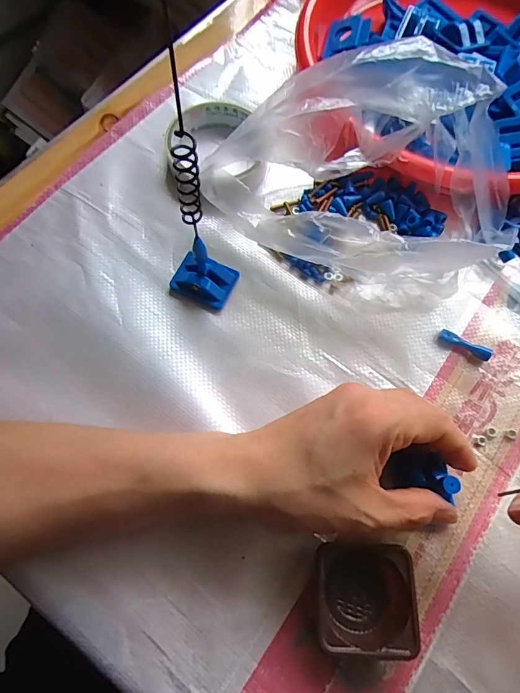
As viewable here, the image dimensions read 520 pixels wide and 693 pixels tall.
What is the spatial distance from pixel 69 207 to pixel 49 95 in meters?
0.917

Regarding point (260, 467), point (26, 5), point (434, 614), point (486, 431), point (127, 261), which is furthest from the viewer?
point (26, 5)

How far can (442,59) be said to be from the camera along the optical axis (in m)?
0.243

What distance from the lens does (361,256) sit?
268 mm

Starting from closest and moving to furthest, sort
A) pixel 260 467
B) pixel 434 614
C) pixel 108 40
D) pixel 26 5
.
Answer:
pixel 260 467 < pixel 434 614 < pixel 26 5 < pixel 108 40

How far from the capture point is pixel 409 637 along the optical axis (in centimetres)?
21.7

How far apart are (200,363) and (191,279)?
6.2cm

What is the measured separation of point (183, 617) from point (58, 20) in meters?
1.295

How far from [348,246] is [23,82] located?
3.400 feet

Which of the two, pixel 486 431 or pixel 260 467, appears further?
pixel 486 431

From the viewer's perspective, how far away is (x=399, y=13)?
1.302 feet

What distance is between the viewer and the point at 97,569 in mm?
242

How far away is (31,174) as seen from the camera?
0.354 m

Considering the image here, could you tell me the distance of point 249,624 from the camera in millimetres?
240

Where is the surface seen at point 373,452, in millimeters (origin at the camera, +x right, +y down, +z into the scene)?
(58, 53, 208)

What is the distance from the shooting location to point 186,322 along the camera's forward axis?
30.8 centimetres

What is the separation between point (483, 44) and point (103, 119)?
13.76 inches

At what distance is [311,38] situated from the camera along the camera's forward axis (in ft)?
1.223

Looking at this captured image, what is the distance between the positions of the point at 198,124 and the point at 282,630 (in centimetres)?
39.3

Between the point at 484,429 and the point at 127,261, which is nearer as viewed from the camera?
the point at 484,429

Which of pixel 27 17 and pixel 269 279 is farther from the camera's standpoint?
pixel 27 17

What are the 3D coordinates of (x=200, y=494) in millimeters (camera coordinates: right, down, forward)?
(-31, 76, 211)

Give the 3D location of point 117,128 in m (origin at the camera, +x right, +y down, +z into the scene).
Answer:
(-0.126, -0.193, 0.364)
